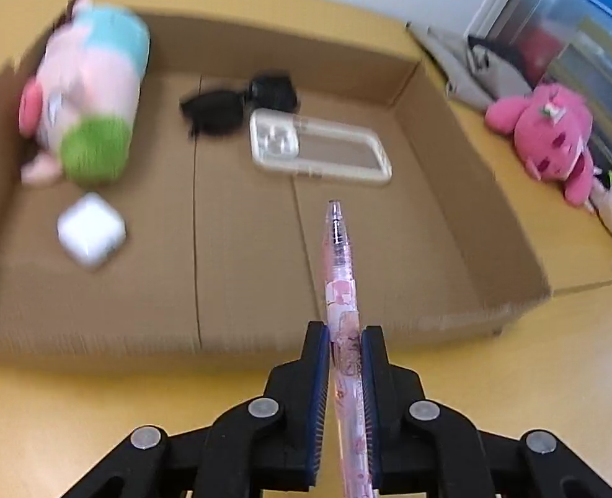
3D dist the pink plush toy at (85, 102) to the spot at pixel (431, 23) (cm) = 95.3
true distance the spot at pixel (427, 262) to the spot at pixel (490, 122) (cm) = 38.1
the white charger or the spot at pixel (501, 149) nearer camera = white charger
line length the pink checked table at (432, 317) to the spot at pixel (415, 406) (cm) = Not in this picture.
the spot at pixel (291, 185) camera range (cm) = 34.8
